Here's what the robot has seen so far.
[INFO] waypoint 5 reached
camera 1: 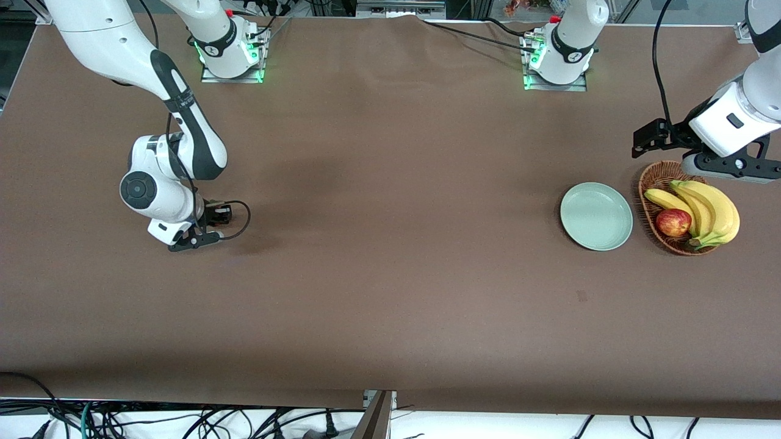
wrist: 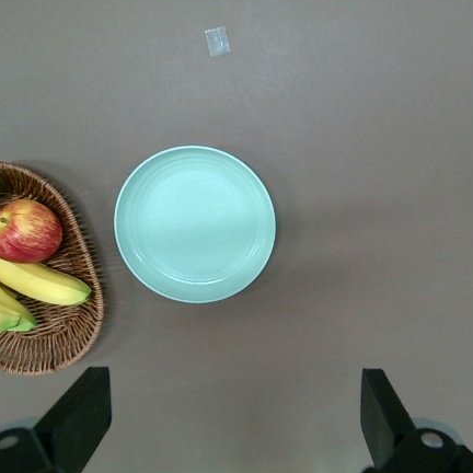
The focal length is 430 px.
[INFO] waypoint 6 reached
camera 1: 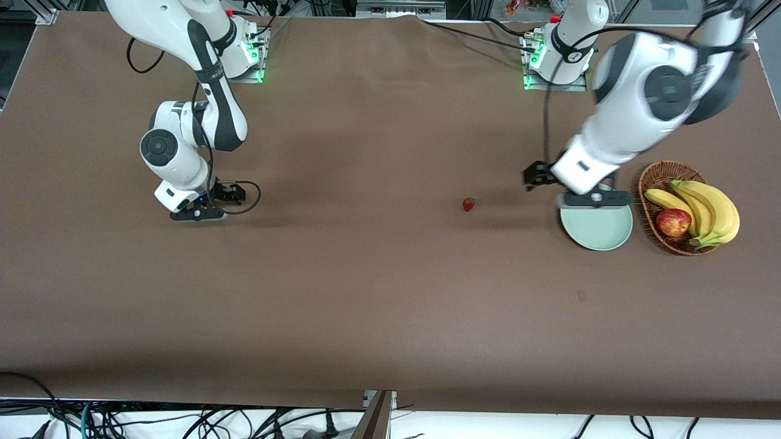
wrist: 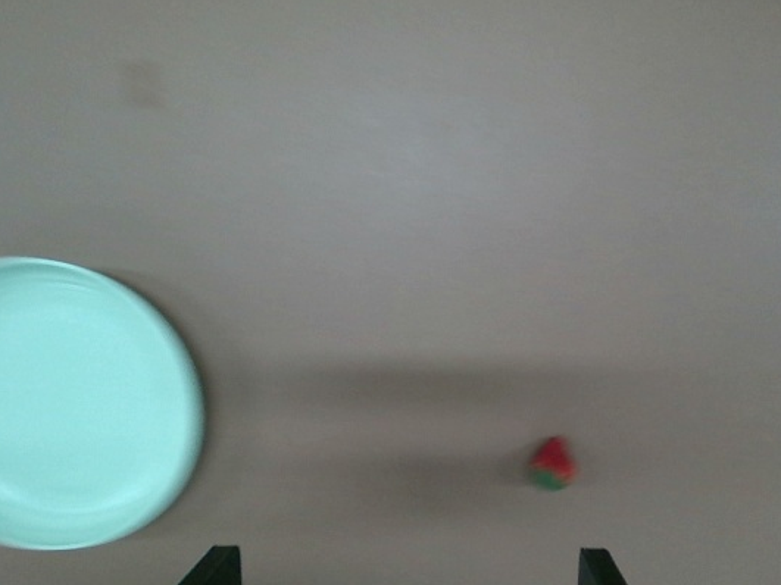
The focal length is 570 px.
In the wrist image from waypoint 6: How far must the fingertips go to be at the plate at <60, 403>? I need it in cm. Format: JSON {"estimate_cm": 34.9}
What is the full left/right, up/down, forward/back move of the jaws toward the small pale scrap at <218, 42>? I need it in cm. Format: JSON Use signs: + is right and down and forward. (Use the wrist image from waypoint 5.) {"right_cm": -4.4, "down_cm": -23.9, "forward_cm": 35.8}
